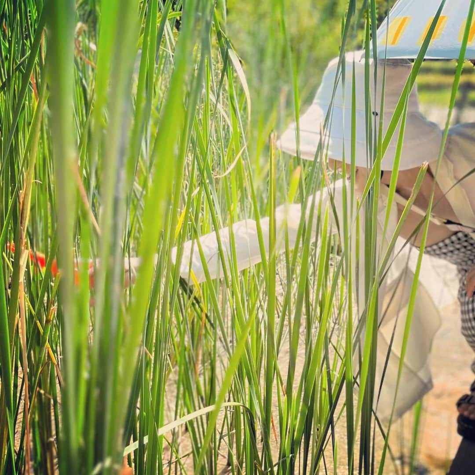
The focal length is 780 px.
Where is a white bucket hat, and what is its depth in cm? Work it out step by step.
Position in the image: (341, 117)
Edge pixels: (293, 122), (438, 126)
Apparent size = sqrt((438 - 293)**2 + (126 - 122)**2) = 145 px
Physical size ~ 31.0 cm
Distance = focal length * physical size / apparent size = 780 * 31.0 / 145 = 166.8 cm
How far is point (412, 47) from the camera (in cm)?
156.7
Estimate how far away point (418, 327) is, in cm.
216.0
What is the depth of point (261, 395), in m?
1.217
